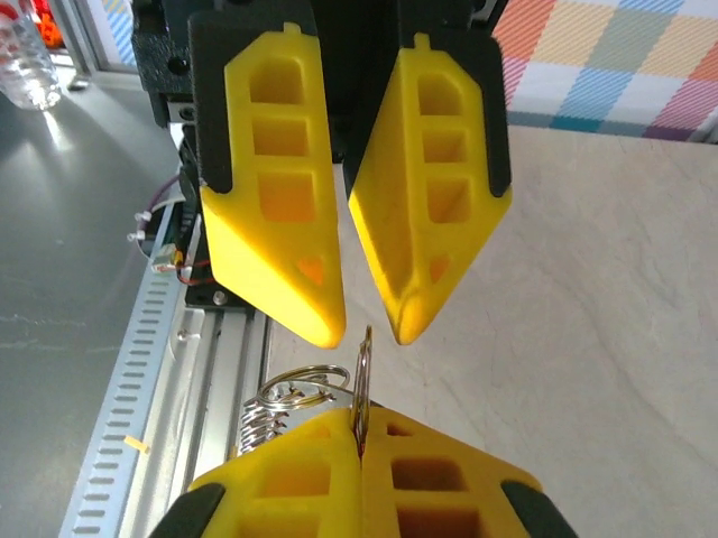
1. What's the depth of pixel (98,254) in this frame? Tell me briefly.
Close to 461 mm.
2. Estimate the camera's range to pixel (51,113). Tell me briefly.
Depth: 576 mm.
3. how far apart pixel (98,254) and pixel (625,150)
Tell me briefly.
~749 mm
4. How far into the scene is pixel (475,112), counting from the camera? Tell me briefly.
The camera is 98 mm from pixel (475,112).
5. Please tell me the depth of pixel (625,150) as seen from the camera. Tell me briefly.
Pixel (625,150) sits about 684 mm away.
